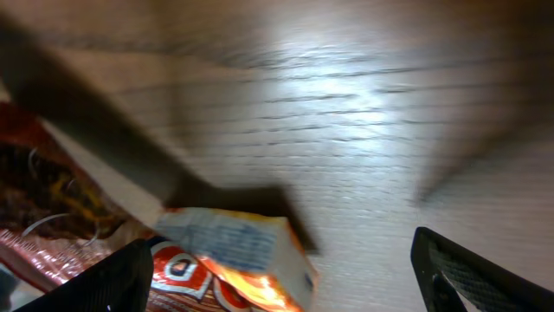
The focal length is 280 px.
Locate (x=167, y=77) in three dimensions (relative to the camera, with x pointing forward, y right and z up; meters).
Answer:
(0.086, -0.033, 0.024)

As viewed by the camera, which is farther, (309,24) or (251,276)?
(251,276)

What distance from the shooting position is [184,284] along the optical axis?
0.119m

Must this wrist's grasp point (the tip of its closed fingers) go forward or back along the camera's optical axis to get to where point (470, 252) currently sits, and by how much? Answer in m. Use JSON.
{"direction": "back", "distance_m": 0.020}

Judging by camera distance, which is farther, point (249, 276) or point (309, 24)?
point (249, 276)

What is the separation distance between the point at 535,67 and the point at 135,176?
0.146 meters

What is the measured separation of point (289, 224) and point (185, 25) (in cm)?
8.5

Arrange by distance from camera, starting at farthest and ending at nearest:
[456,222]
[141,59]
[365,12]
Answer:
[456,222] → [141,59] → [365,12]

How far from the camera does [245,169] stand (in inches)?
4.35

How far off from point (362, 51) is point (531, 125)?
0.048 m

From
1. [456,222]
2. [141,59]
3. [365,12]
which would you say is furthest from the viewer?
[456,222]

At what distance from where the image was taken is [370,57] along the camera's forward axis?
0.068 m

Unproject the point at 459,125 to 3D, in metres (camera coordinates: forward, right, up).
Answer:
(0.076, 0.050, 0.008)

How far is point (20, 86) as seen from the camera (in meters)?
0.105

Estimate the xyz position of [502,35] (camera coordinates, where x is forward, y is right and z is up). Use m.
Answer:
(0.058, 0.048, 0.025)

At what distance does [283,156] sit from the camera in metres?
0.100

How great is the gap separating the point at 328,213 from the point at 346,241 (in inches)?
0.93

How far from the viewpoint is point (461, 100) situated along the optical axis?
2.78 inches

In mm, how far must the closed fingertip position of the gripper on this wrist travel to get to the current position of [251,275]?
13

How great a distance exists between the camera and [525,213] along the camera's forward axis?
0.094 m

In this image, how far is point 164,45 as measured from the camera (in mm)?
78

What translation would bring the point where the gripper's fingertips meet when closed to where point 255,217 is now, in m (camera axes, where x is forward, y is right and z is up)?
(0.023, -0.008, 0.008)

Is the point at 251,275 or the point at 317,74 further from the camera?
the point at 251,275

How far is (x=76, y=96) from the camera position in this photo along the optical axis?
0.102m

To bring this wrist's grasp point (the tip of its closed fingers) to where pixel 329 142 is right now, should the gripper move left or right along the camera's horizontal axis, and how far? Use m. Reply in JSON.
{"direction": "right", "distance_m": 0.018}

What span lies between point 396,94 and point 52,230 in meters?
0.141

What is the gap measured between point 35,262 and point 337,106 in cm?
13.7
